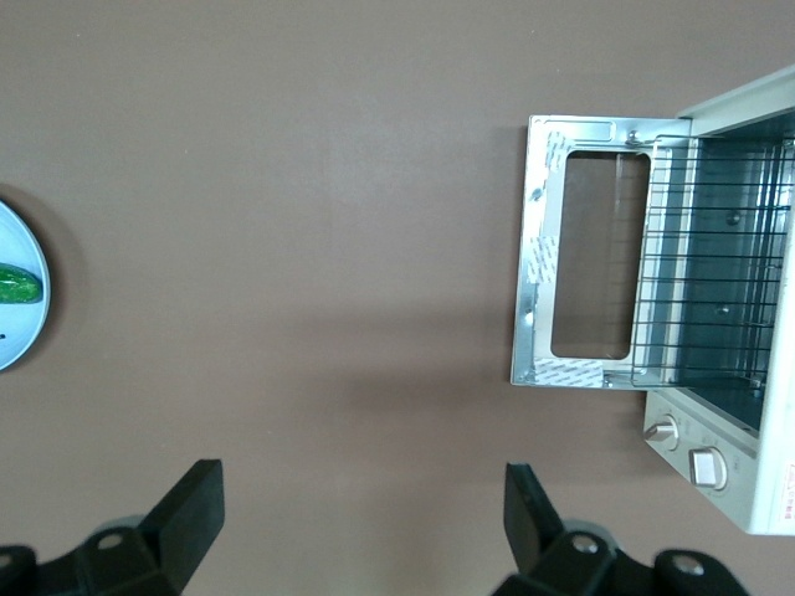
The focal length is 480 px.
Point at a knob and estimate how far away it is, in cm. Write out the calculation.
Position in the image: (708, 465)
Endpoints: (708, 447), (708, 487)
Apparent size = 487 − 447 = 40 px
True size ≈ 3.4 cm
Distance = focal length × true size / apparent size = 480 × 3.4 / 40 = 40.8 cm
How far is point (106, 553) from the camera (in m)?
0.09
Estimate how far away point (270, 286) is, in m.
0.55
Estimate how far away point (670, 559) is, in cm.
9.0
